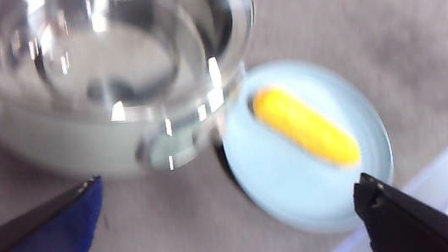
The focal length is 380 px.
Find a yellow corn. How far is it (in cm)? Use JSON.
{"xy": [277, 108], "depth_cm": 42.3}
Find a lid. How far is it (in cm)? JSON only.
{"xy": [103, 13], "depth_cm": 39.9}
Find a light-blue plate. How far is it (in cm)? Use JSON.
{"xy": [305, 191], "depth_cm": 41.2}
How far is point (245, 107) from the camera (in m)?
0.445
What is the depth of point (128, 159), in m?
0.313
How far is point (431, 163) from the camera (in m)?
0.479
